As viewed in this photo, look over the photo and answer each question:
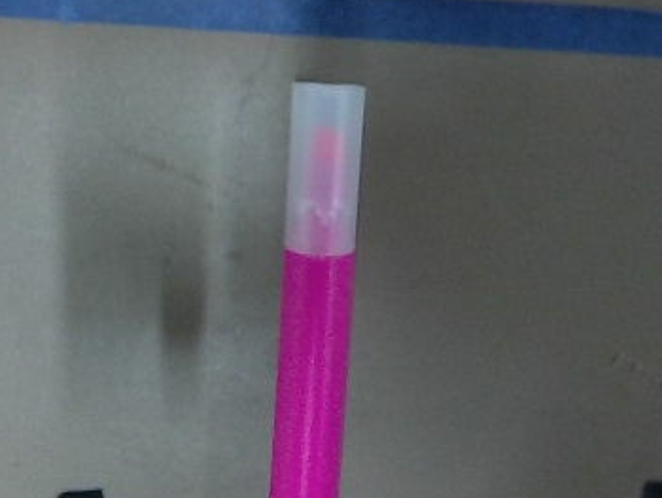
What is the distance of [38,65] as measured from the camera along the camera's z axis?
0.601ft

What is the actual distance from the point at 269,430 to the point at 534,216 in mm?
77

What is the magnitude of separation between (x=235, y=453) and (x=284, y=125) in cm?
7.6

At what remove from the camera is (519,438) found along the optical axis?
207mm

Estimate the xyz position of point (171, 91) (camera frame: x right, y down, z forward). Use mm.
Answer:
(-34, -34, 186)

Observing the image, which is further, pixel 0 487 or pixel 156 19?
pixel 0 487

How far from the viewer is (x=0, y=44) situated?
0.182 metres

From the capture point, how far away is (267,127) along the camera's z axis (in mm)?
188

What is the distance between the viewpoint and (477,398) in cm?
20.4

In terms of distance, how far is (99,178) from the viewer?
0.189 m

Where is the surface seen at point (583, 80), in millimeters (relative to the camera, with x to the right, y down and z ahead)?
(54, -36, 189)

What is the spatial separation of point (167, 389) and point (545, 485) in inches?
3.55

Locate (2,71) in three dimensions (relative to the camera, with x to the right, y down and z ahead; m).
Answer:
(-0.070, -0.038, 0.183)

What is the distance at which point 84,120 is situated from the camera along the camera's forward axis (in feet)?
0.611

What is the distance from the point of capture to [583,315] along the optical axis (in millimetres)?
200

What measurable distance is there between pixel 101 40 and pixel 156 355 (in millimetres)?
71

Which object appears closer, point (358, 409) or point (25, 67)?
point (25, 67)

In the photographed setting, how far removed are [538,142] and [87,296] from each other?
10.5 centimetres

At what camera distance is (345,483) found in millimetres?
208

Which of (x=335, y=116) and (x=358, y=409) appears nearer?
(x=335, y=116)

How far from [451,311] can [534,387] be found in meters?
0.026
